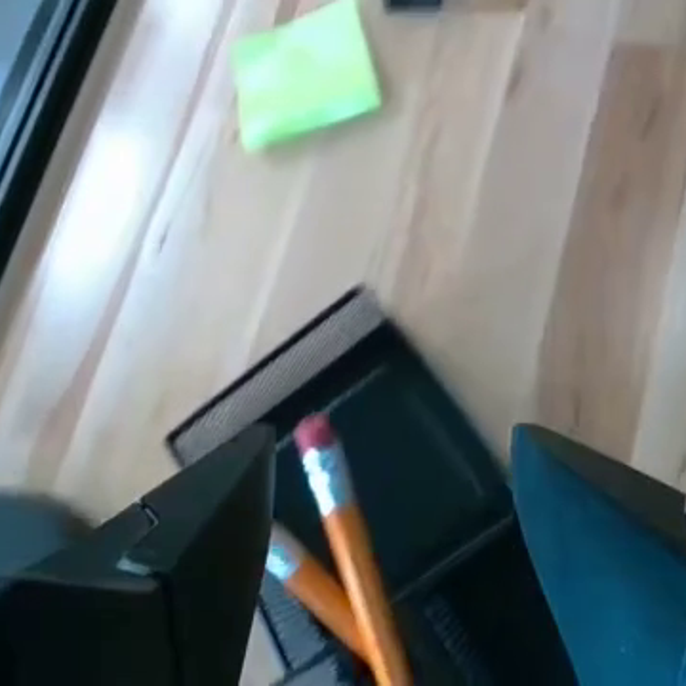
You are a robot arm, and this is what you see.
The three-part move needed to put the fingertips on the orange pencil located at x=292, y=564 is 2.4 cm to the left, 4.3 cm down and 2.3 cm forward.
